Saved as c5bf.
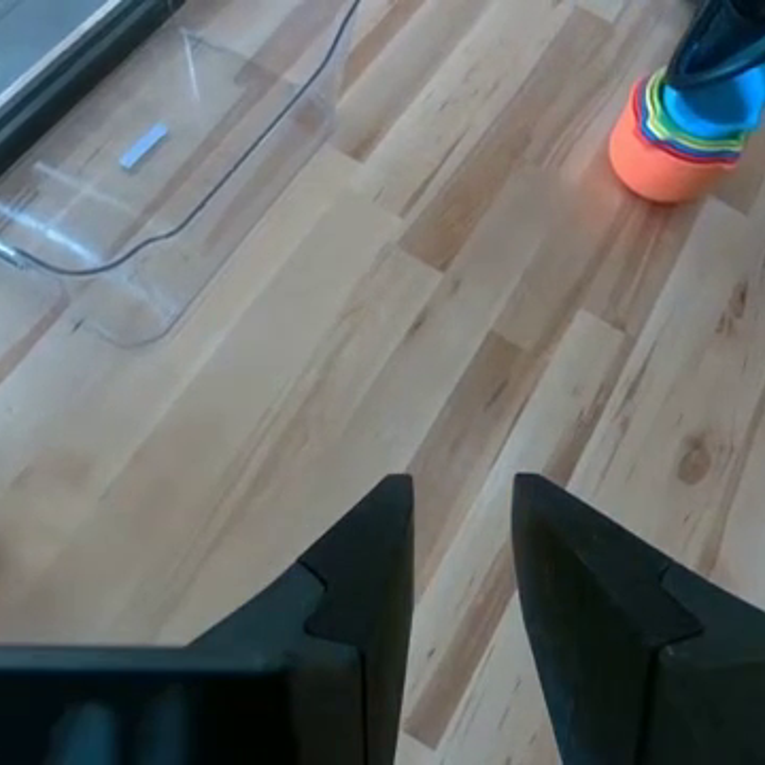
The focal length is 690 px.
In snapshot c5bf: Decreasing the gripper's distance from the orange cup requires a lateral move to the right.
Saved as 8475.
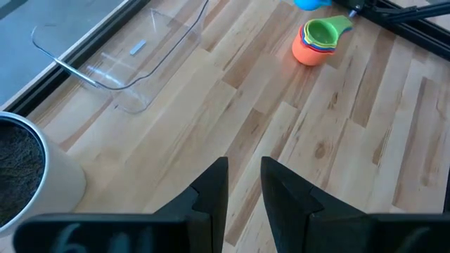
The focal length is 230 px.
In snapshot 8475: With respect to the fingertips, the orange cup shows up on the right side of the frame.
